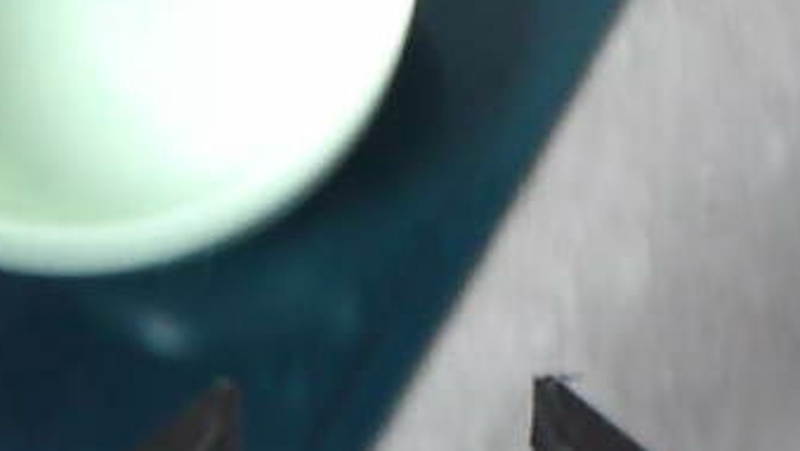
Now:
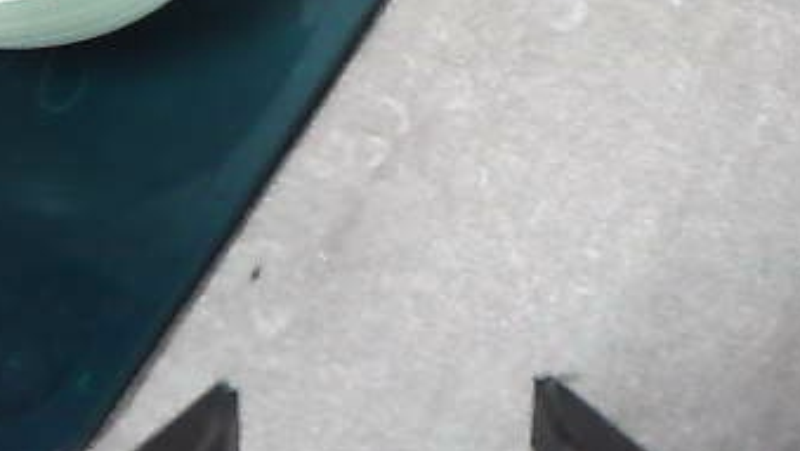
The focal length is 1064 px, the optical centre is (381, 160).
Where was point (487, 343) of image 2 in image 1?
out of view
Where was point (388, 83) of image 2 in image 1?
[552, 257]
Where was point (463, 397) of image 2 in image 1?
out of view
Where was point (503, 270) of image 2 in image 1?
out of view
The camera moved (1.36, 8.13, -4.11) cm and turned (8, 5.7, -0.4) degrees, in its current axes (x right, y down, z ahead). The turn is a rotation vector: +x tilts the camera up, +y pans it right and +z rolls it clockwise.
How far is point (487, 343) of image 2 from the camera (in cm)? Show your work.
In image 1: out of view, so can't triangulate
Estimated depth ≈ 26.4 cm
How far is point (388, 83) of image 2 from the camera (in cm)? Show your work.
In image 1: (552, 257)
Lens distortion: small
With the camera's turn undone = (552, 257) rotated by (-8, -5.7, 0.4) degrees = (446, 409)
Shift in y = 409 - 83 = 326 px
Pixels from centre = 409 - 160 = 249 px
Depth = (focal length × move down - pixels from centre × move ahead) / shift = (1064 × 8.13 - 249 × (-4.11)) / 326 = (8650.32 - (-1023.39)) / 326 = 9673.71 / 326 = 29.7 cm
